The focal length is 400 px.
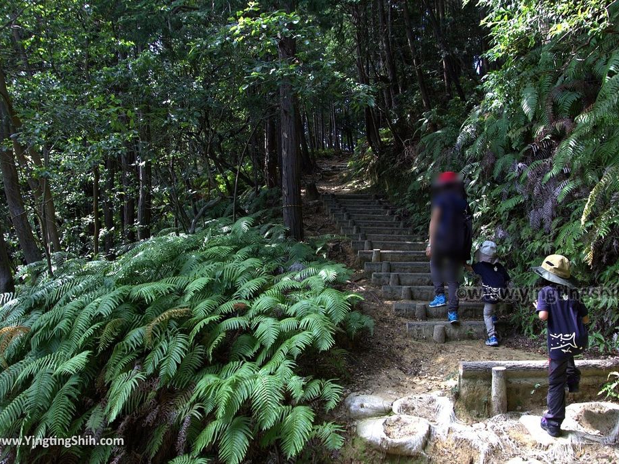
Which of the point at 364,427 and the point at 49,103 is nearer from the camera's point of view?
the point at 364,427

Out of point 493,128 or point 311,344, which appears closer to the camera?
point 311,344

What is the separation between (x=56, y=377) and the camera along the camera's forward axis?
3894 mm

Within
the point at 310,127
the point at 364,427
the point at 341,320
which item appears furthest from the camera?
the point at 310,127

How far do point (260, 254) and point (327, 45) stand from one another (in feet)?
29.4

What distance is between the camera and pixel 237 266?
481 centimetres

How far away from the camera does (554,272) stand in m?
3.23

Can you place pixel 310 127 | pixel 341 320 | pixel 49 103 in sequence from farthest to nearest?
pixel 310 127
pixel 49 103
pixel 341 320

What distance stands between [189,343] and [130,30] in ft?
22.2

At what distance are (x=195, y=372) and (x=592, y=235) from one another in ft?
14.0

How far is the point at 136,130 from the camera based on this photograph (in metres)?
6.35

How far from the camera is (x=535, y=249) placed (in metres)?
5.08

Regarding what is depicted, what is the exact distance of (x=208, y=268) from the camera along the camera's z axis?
476cm

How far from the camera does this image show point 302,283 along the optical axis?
15.5 feet

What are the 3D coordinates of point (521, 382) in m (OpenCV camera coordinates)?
(2.02, 1.43, 3.75)

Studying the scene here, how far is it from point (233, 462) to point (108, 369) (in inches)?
61.5

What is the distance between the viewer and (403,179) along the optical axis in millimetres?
11453

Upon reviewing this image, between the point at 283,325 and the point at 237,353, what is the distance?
514 millimetres

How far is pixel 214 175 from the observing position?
1150 cm

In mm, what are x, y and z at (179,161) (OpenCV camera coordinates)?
(-2826, -1533, 8878)

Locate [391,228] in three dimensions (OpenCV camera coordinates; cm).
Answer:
(185, -7, 901)

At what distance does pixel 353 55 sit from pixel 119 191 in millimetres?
9330
